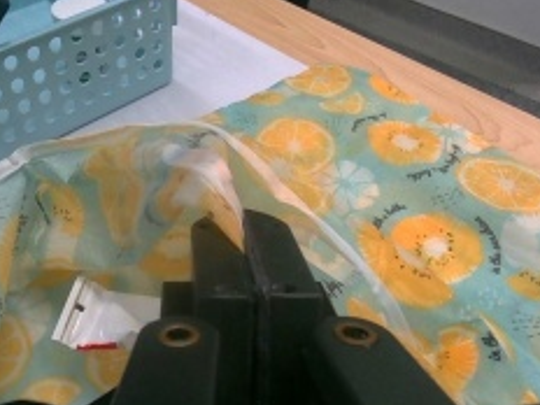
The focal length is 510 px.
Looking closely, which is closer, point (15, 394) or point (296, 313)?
point (296, 313)

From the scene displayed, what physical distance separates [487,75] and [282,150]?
139.0 centimetres

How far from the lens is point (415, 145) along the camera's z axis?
13.25 inches

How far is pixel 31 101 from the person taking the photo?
0.30 meters

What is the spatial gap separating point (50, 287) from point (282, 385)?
179 millimetres

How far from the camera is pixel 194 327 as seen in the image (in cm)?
7.3

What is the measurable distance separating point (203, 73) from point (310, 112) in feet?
0.32

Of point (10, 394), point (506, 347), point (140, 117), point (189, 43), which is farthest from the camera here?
point (189, 43)

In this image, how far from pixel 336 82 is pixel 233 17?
0.574 ft

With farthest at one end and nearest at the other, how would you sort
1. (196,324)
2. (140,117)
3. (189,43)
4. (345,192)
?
(189,43), (140,117), (345,192), (196,324)

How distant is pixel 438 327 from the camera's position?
25.8 cm

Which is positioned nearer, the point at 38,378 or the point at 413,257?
the point at 38,378

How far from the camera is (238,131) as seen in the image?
0.34m

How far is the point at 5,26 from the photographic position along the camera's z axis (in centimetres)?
43.0

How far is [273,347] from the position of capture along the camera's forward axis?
0.08 meters

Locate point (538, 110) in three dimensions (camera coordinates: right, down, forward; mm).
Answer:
(692, -238, 1457)

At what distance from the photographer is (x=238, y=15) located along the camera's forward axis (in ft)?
1.65

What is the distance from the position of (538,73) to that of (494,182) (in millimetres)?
1426

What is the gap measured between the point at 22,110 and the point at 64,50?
0.05 meters

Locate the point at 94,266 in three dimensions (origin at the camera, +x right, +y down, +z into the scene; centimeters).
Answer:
(-7.6, 2.8, 21.0)

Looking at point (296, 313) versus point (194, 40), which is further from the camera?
point (194, 40)

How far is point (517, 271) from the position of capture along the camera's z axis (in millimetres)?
280

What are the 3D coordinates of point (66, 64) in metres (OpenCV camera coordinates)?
(-0.127, -0.087, 0.302)
